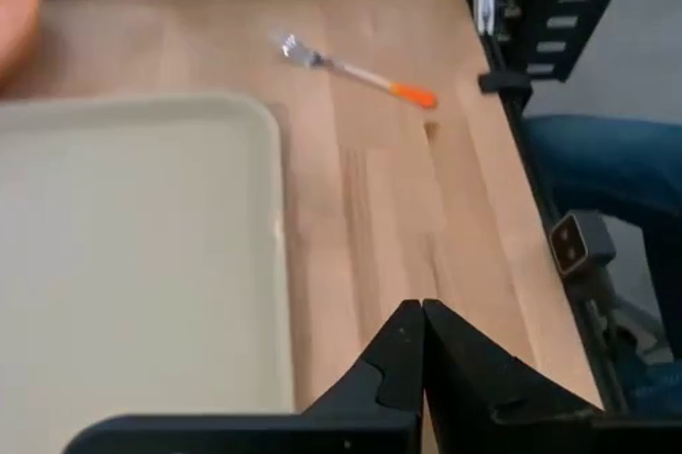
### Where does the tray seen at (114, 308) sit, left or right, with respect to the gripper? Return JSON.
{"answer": "left"}

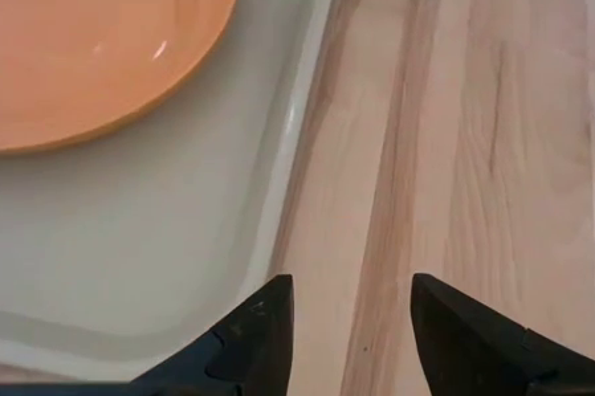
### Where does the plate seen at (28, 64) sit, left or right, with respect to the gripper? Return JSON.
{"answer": "left"}

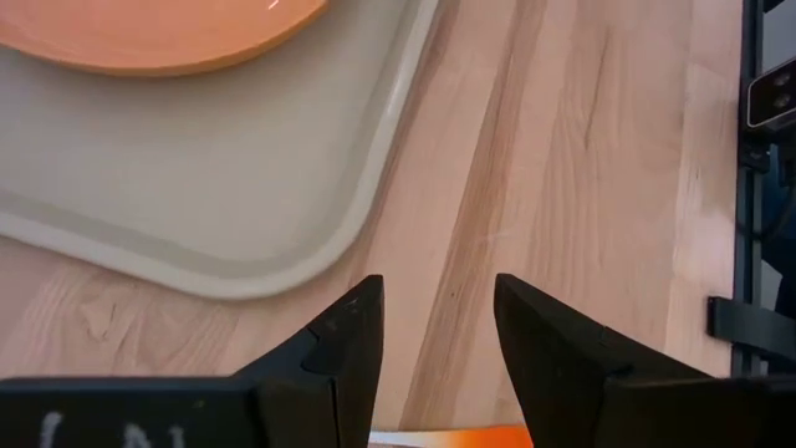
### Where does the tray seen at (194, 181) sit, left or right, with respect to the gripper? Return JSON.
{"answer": "left"}

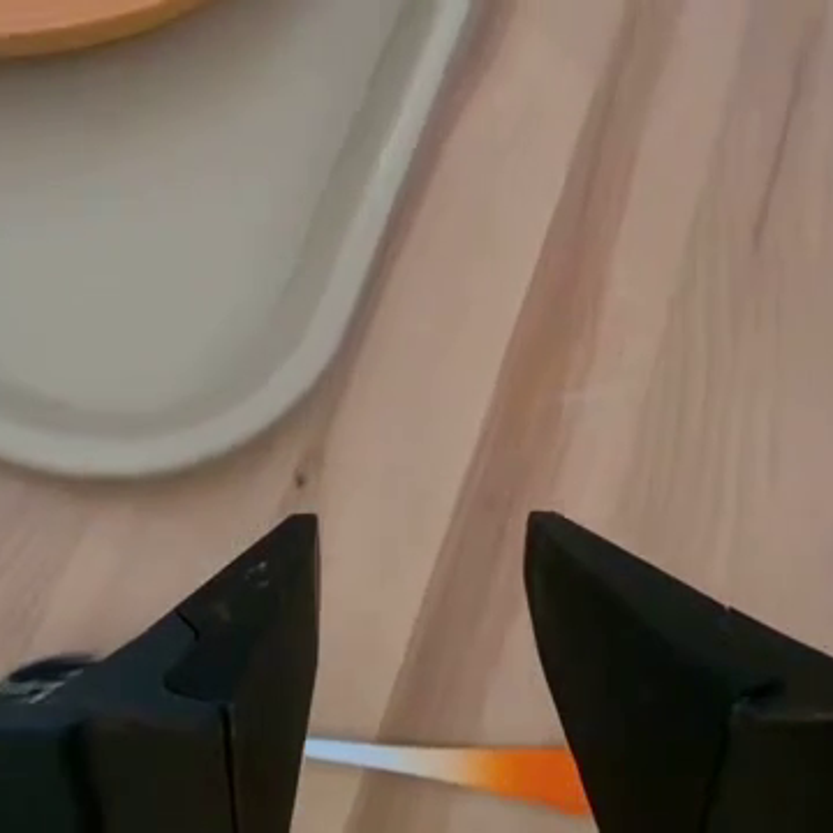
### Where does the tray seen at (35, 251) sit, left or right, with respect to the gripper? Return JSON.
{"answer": "left"}

